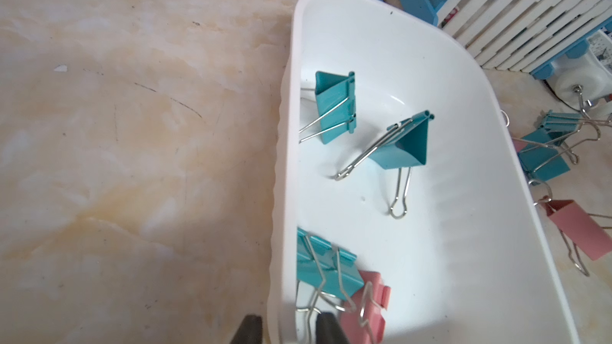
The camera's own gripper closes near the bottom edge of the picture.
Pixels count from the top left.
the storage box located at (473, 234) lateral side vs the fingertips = right
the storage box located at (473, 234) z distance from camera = 18.6 cm
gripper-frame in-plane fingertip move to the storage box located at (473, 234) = 13.7 cm to the right and 2.7 cm down
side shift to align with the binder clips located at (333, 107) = 3.3 cm to the right
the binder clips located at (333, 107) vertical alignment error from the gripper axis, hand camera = 5.1 cm up
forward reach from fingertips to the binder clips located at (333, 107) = 11.5 cm
